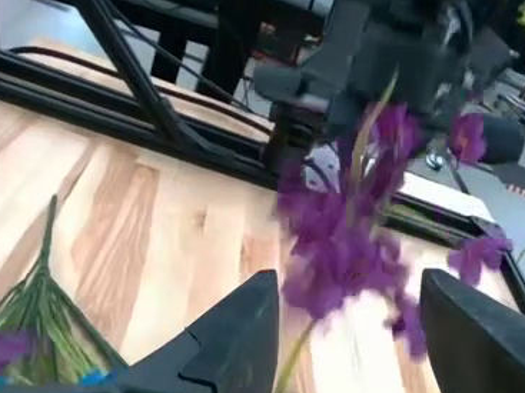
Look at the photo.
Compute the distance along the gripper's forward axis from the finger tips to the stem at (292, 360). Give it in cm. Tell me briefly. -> 24.8 centimeters ahead.
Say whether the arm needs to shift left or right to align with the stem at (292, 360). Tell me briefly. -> Left, no doubt.
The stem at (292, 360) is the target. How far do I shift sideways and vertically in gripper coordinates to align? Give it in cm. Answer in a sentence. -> Shift 2.4 centimeters to the left and 21.7 centimeters down.
